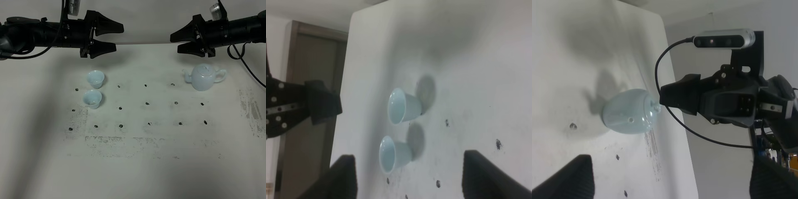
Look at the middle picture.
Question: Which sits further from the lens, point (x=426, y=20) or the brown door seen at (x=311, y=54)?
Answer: brown door seen at (x=311, y=54)

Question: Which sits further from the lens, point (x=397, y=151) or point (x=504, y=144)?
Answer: point (x=397, y=151)

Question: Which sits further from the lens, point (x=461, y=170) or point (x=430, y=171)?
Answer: point (x=430, y=171)

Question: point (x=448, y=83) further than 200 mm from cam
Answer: yes

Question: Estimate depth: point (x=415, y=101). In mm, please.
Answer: 374

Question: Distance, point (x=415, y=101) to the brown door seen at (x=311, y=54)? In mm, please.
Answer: 1234

